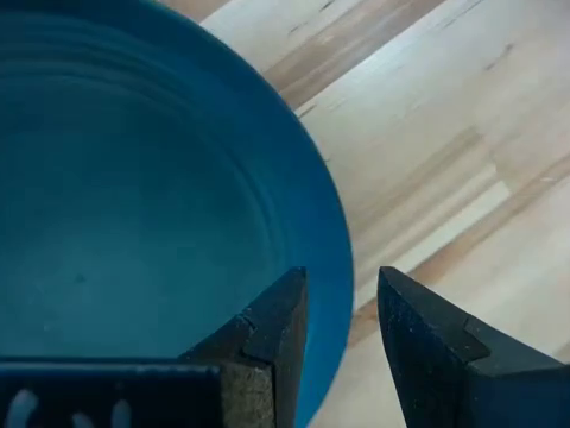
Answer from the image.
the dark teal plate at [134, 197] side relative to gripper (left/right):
Left.
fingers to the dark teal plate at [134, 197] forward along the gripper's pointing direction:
4.1 cm.
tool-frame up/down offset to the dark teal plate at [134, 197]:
1.3 cm up.
